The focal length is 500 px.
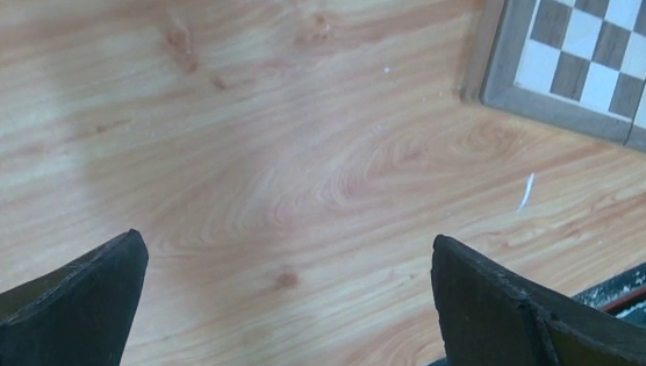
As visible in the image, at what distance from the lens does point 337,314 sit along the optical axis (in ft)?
1.215

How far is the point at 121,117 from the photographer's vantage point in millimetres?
291

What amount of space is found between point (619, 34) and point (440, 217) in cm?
19.0

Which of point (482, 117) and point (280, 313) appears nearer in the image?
point (280, 313)

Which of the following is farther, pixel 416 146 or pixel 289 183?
pixel 416 146

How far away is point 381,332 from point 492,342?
11.51 inches

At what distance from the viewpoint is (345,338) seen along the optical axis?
0.377m

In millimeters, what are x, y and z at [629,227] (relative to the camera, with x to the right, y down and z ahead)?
(274, 40, 466)

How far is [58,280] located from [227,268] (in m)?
0.237

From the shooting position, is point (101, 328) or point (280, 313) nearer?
point (101, 328)

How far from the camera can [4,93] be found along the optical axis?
0.266 meters

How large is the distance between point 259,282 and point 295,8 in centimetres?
18.3

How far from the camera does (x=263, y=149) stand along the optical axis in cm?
32.7

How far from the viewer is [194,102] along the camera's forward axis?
30.6 cm

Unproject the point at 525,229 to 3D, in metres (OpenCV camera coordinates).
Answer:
(0.165, 0.038, 0.422)

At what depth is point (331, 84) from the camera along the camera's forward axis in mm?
336

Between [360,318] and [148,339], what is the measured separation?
15.4cm

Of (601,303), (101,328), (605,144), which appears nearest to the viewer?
(101,328)

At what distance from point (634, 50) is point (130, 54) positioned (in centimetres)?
36.6

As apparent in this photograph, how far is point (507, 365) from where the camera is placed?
0.330 ft

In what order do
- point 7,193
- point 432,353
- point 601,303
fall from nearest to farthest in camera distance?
point 7,193, point 432,353, point 601,303

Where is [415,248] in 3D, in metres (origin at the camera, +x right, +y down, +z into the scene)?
(0.069, 0.049, 0.385)

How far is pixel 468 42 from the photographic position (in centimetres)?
37.0
